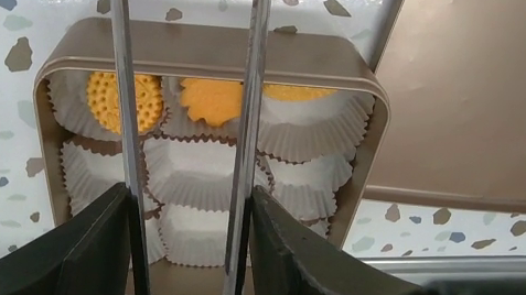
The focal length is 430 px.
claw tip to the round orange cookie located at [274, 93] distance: 128mm
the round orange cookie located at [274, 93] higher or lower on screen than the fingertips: higher
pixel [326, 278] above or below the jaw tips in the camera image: below
